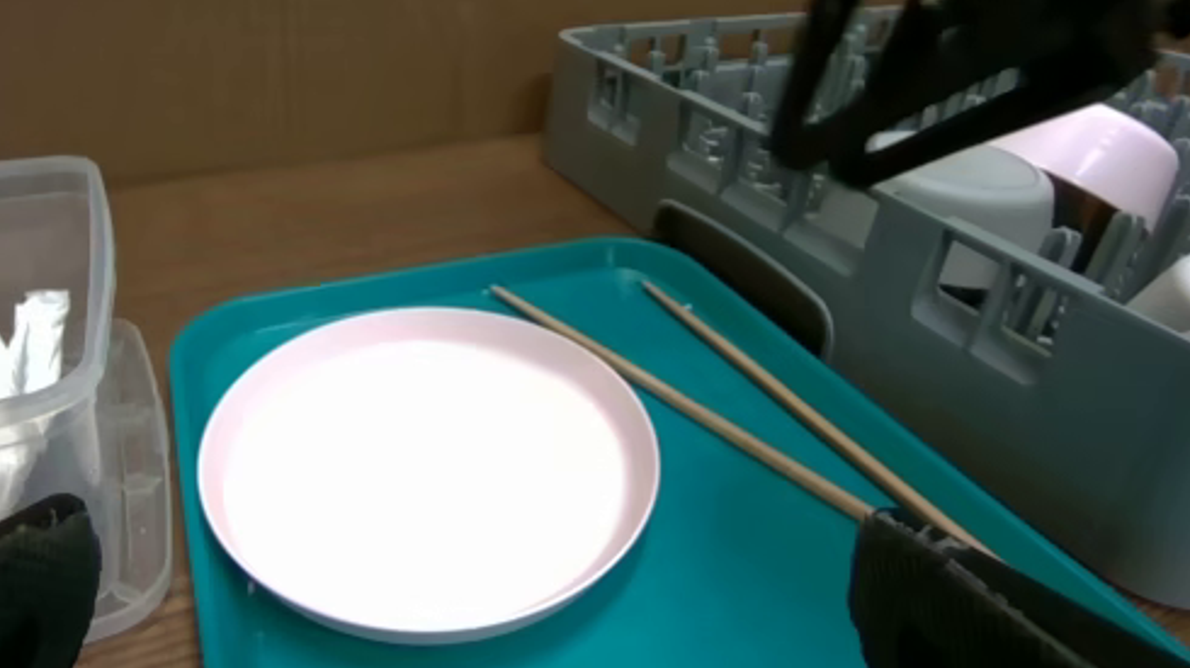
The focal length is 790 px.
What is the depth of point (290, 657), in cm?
26.2
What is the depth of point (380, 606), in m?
0.274
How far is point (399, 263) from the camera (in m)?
0.495
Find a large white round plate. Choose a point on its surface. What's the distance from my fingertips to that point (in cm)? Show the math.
Where the fingertips would meet: at (471, 539), depth ≈ 9.5 cm
Large white round plate: at (431, 465), depth ≈ 33.6 cm
Ahead = object depth − fingertip depth = 33.6 − 9.5 = 24.1 cm
Right of the fingertips ≈ -1.9 cm
Down from the fingertips ≈ 5.4 cm
Distance = √(ahead² + right² + down²) = √(24.1² + (-1.9)² + 5.4²) = 24.8 cm
